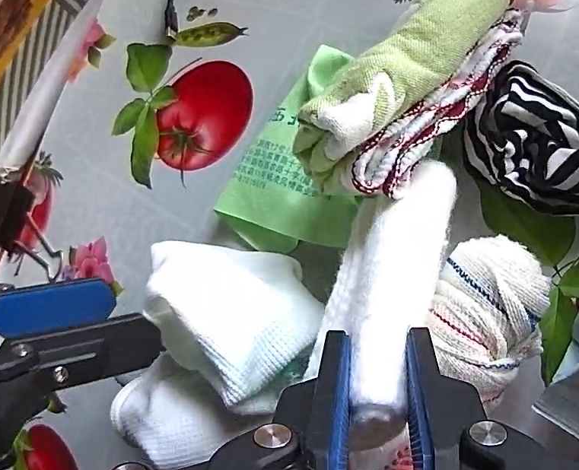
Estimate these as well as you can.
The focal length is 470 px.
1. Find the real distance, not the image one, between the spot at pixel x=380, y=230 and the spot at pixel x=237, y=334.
Approximately 5.9 cm.
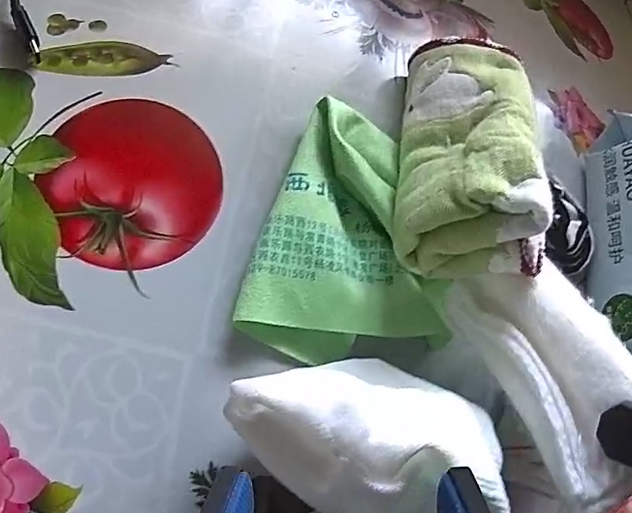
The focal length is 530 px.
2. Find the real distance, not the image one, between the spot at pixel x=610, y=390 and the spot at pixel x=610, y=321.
Approximately 9.3 cm.
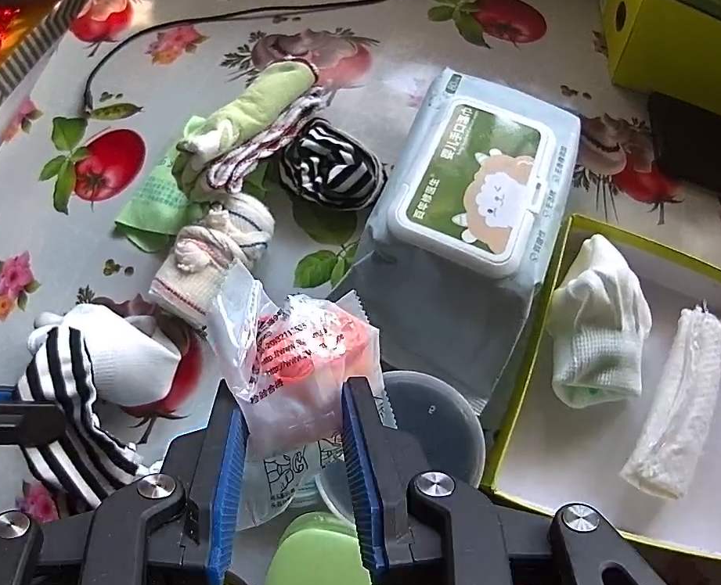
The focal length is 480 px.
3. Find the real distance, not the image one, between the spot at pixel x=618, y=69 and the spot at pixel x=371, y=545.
Approximately 37.7 cm.
